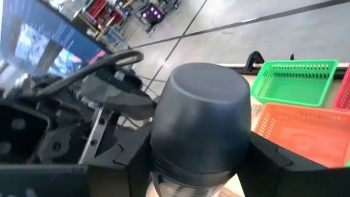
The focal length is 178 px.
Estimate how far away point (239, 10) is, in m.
2.397
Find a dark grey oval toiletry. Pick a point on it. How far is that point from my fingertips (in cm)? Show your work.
Where the fingertips would meet: pixel (192, 129), depth ~ 10.9 cm
Dark grey oval toiletry: pixel (202, 109), depth ~ 6.7 cm
Ahead = object depth - fingertip depth = 6.7 - 10.9 = -4.2 cm
Right of the fingertips ~ 0.0 cm
Down from the fingertips ~ -1.5 cm
Straight-line distance = sqrt(ahead**2 + right**2 + down**2) = sqrt((-4.2)**2 + 0.0**2 + (-1.5)**2) = 4.5 cm
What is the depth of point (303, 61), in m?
0.400
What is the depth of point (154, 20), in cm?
441.8
